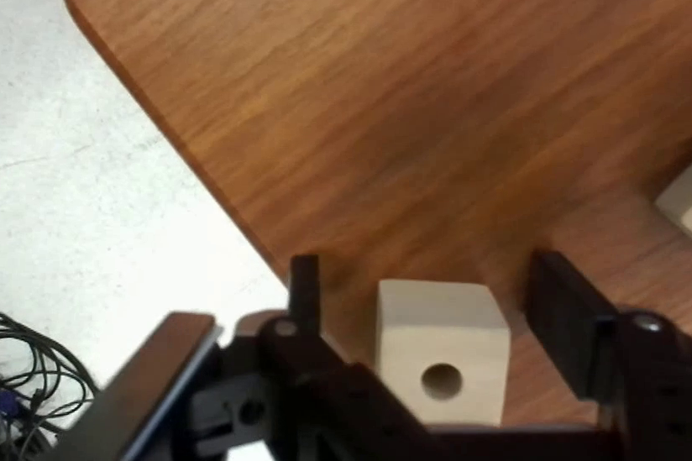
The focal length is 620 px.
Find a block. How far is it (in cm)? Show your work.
Location: (442, 327)
Edges: (376, 350), (509, 356)
Size in the image = sqrt((509 - 376)^2 + (356 - 350)^2) = 133 px
True size: about 3.2 cm
Depth = focal length * true size / size in the image = 620 * 3.2 / 133 = 14.9 cm
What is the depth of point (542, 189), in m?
0.17
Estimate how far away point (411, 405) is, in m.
0.15
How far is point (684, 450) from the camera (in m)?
0.08
